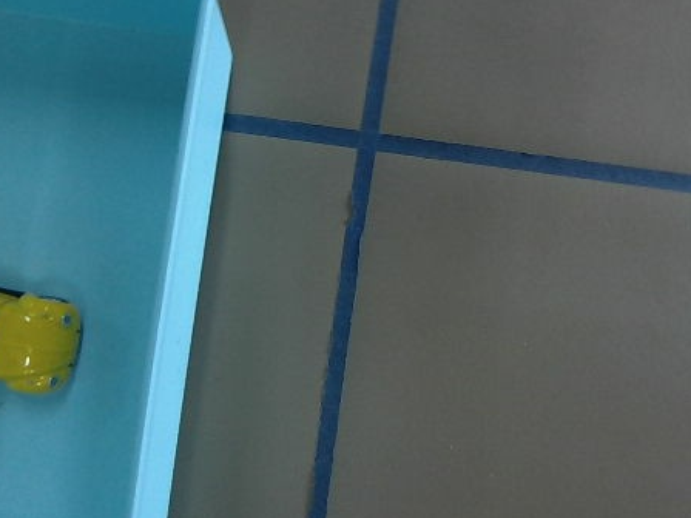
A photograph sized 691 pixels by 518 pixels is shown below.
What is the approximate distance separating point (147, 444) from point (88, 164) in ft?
0.539

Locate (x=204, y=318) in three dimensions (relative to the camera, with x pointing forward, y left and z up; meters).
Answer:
(0.393, 0.076, -0.032)

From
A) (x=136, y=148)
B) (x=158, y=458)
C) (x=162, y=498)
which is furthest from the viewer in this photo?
(x=136, y=148)

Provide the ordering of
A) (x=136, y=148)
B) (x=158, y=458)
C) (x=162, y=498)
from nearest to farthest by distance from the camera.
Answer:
(x=158, y=458)
(x=162, y=498)
(x=136, y=148)

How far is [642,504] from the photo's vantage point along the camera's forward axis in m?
0.387

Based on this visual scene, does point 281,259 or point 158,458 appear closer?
point 158,458

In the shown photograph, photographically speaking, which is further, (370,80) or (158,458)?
(370,80)

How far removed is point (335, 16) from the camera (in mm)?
388

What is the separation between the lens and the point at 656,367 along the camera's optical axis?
1.264ft

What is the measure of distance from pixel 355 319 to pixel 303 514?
107 millimetres

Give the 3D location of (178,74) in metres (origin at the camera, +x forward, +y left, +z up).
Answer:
(0.390, 0.092, 0.101)

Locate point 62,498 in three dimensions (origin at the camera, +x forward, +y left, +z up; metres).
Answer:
(0.395, 0.150, -0.127)

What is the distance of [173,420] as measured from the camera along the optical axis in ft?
1.208

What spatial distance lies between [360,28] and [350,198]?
94 millimetres

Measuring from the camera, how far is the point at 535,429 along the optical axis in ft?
1.273

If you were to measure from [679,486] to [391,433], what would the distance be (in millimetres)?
159

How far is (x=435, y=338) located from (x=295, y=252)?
90 millimetres

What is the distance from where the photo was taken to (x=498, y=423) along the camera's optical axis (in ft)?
1.275

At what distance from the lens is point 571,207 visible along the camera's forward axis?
15.18 inches

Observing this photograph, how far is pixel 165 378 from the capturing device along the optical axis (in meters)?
0.337

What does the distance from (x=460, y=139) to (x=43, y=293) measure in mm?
241

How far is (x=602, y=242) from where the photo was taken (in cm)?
38.5
